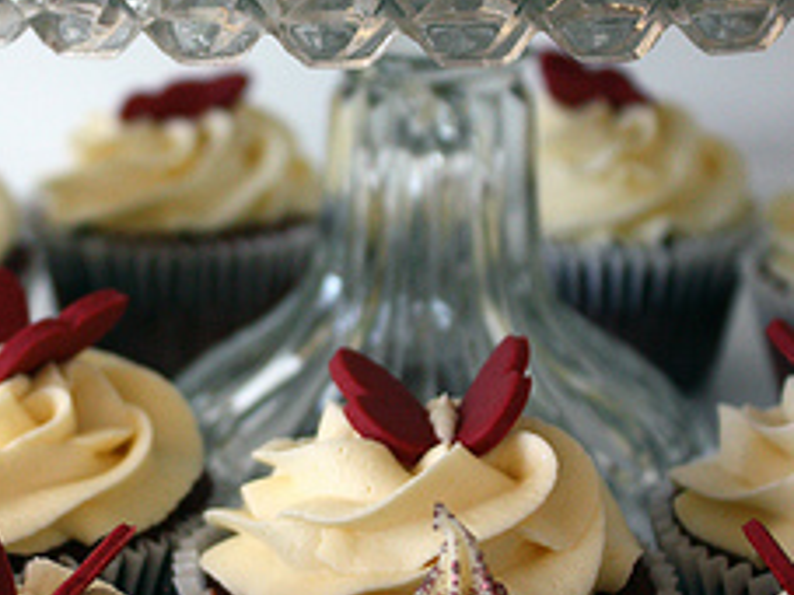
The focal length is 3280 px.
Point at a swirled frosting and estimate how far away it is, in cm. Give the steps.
Location: (390, 537)
Opposite edges: (208, 547), (620, 516)
Span in the image = √((620 − 208)² + (547 − 516)²) = 413 px
Physical span ≈ 6.9 cm
Distance = focal length × physical span / span in the image = 3280 × 6.9 / 413 = 54.8 cm
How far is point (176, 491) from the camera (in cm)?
60.0
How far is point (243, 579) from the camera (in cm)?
55.2
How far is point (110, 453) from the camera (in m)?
0.60
